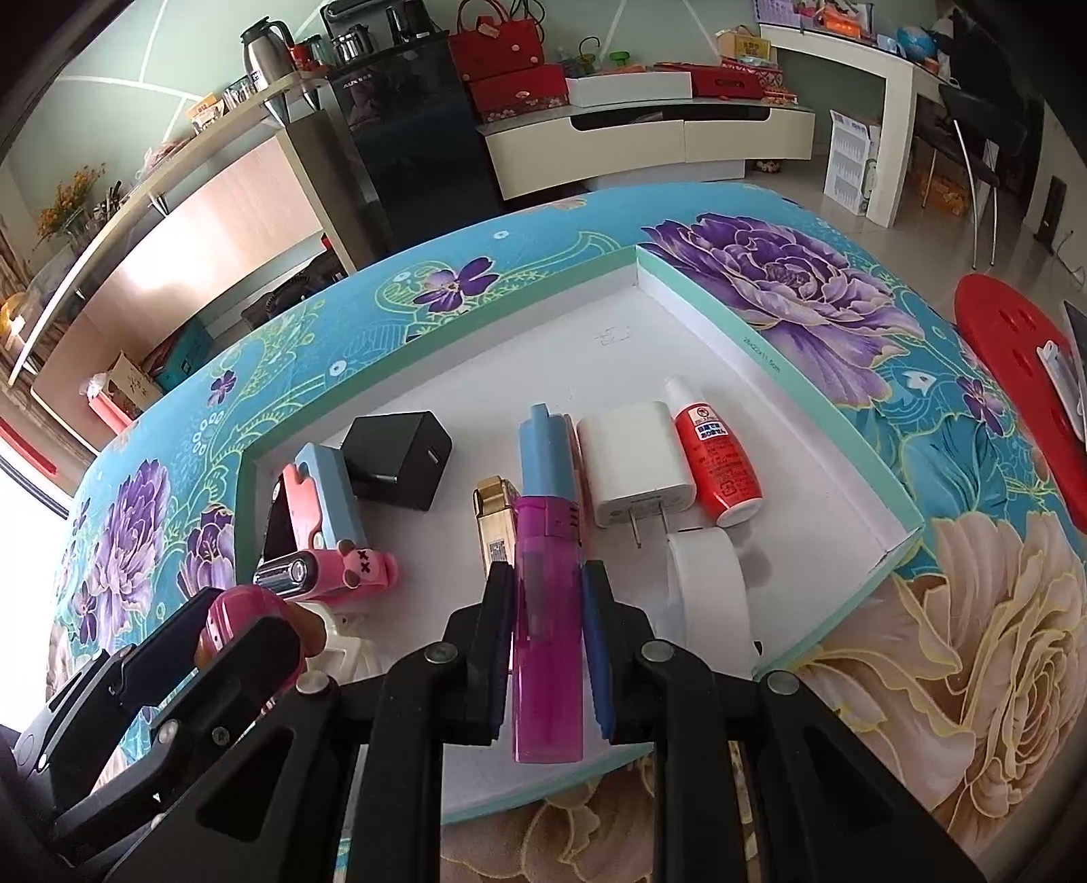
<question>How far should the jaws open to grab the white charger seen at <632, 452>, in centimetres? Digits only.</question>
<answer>4.0</answer>
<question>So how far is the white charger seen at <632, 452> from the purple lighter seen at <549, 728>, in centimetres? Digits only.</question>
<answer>10.6</answer>
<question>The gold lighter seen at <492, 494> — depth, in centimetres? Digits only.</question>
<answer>17.5</answer>
